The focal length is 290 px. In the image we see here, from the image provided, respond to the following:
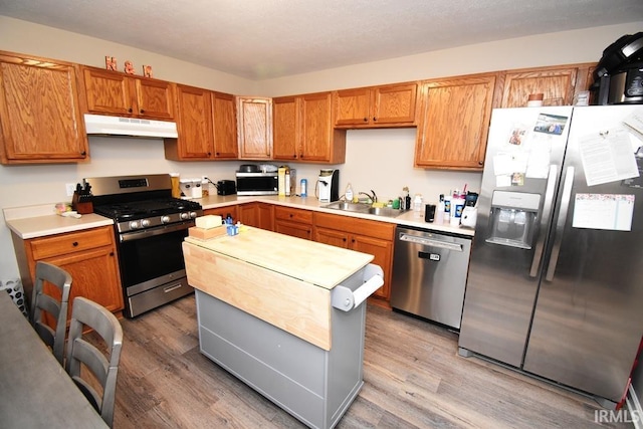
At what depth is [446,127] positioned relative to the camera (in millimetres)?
2697

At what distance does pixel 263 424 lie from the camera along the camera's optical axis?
5.57ft

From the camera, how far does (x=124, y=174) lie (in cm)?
316

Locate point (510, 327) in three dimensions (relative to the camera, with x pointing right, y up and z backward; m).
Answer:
(1.41, -0.84, -2.12)

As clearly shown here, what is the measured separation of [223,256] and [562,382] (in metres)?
2.48

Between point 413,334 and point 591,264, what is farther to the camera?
point 413,334

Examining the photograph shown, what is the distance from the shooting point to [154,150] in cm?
340

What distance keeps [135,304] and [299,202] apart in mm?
2023

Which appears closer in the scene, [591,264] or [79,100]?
[591,264]

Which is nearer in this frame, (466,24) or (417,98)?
(466,24)

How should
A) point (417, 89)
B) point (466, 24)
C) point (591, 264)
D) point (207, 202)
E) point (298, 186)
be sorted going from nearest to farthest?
point (591, 264)
point (466, 24)
point (417, 89)
point (207, 202)
point (298, 186)

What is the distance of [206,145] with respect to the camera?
357 centimetres

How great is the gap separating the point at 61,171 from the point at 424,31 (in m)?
3.61

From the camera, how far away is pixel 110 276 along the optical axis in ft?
8.45

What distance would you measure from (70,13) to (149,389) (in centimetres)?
294

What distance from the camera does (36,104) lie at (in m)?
2.34

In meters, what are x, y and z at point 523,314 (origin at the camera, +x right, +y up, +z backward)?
(1.46, -0.72, -2.06)

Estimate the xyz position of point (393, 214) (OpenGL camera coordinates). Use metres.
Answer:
(0.80, 0.00, -3.19)

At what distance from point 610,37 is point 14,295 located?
5430 millimetres

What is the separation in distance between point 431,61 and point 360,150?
1.21 m

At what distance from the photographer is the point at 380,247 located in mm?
2900

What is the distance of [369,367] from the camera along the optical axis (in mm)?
2182

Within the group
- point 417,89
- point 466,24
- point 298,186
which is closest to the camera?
point 466,24
